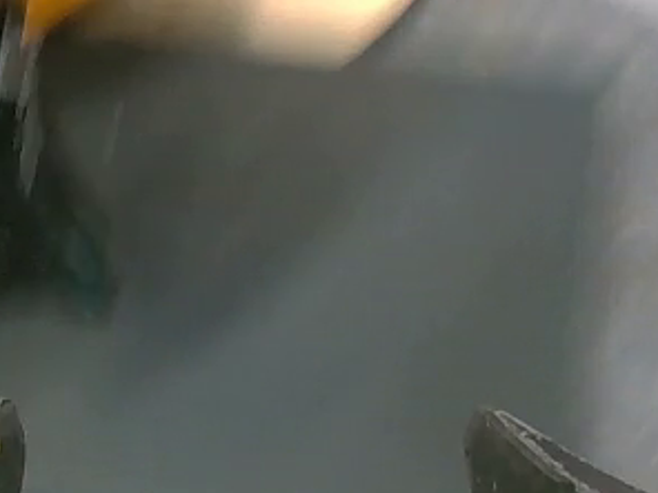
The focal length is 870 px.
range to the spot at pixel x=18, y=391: 39 centimetres
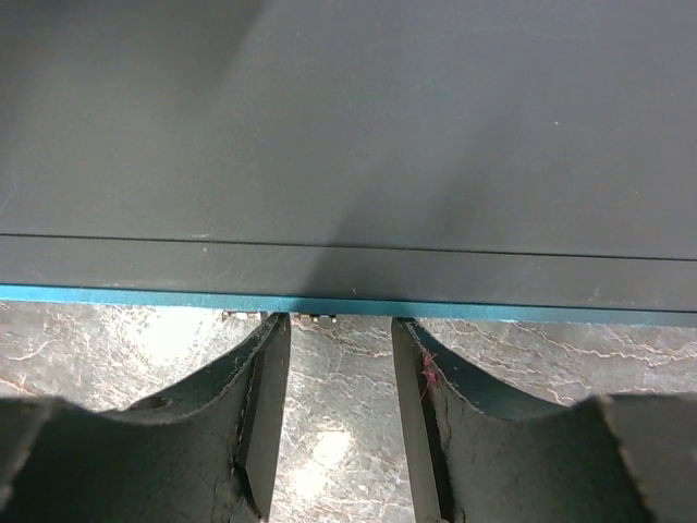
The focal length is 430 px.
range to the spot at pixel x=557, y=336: 17 centimetres
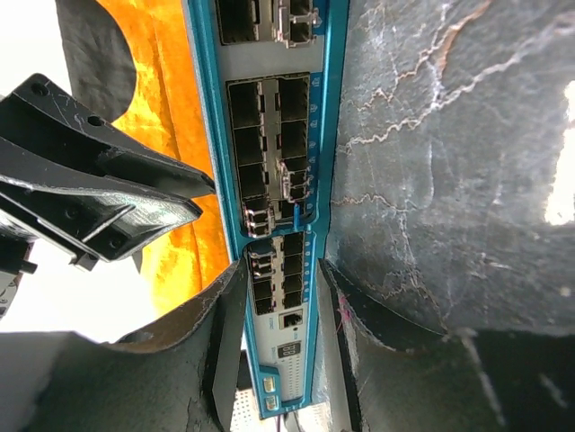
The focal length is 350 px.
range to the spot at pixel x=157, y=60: 41 centimetres
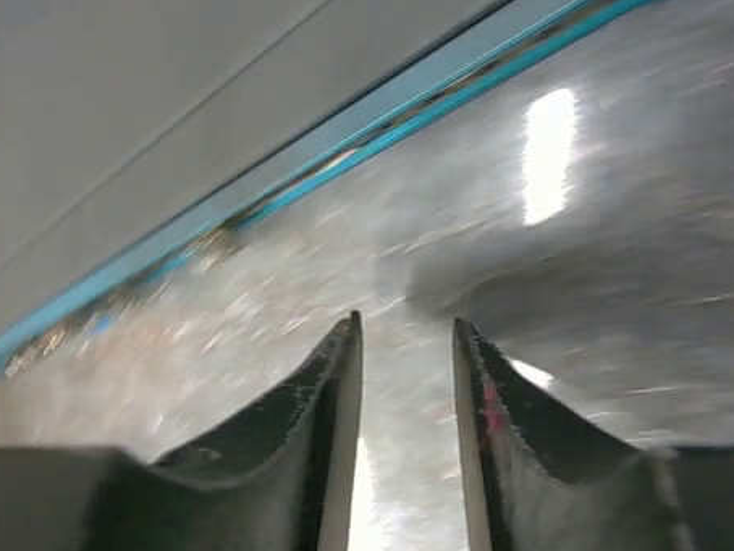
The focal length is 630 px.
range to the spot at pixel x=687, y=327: 13 centimetres
